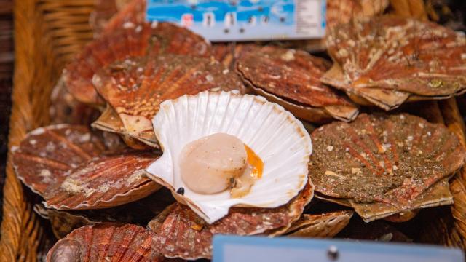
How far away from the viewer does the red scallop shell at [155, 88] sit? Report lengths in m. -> About 0.602 meters
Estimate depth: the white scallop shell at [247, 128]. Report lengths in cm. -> About 56.1 centimeters
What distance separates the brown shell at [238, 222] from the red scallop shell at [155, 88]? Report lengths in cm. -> About 15.0 centimeters
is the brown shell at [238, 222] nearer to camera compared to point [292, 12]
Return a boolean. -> True
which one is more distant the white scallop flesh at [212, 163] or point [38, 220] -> Point [38, 220]
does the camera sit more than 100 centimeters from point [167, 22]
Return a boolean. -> False
